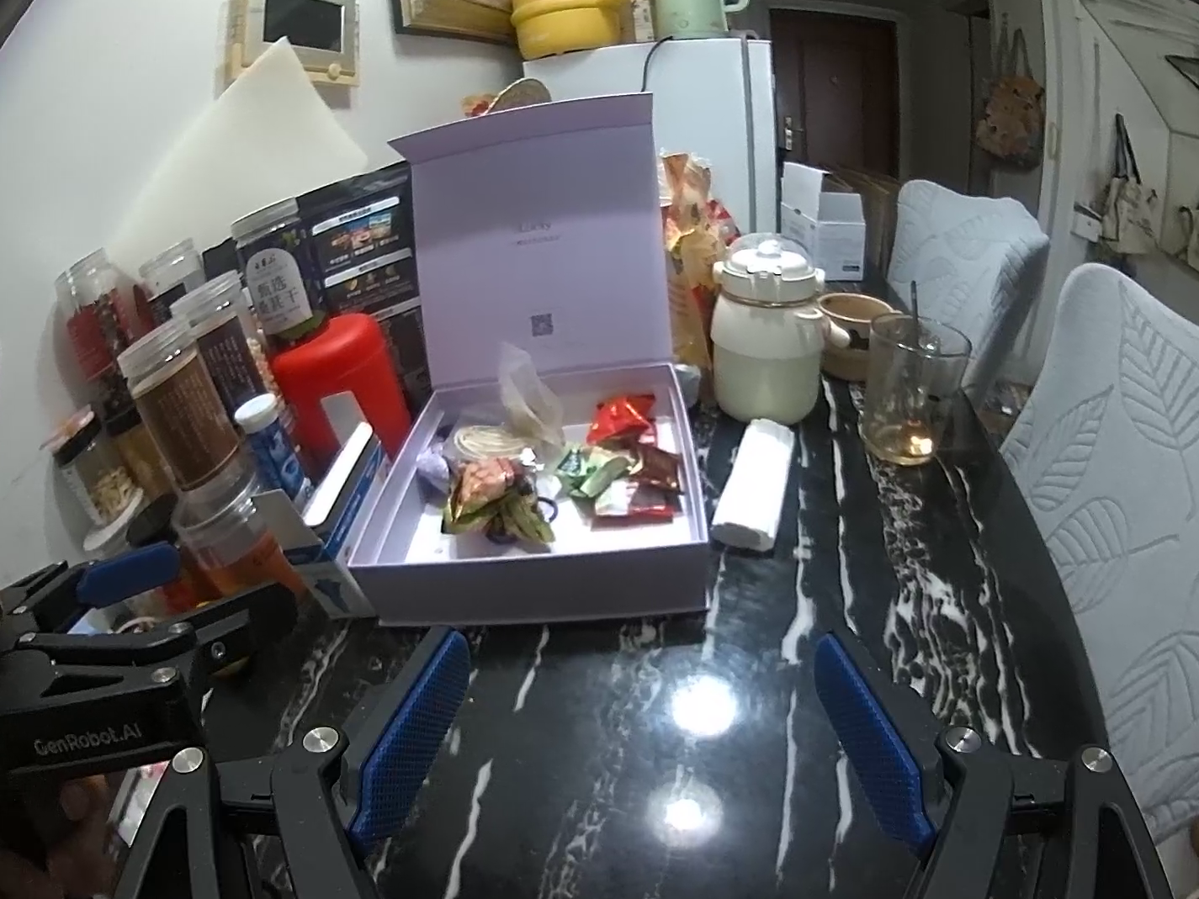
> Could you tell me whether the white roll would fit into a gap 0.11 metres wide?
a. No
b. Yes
b. Yes
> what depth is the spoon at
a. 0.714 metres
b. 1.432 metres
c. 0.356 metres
c. 0.356 metres
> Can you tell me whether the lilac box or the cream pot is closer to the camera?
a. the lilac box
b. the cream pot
a. the lilac box
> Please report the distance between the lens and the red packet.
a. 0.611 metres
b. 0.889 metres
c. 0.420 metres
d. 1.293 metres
c. 0.420 metres
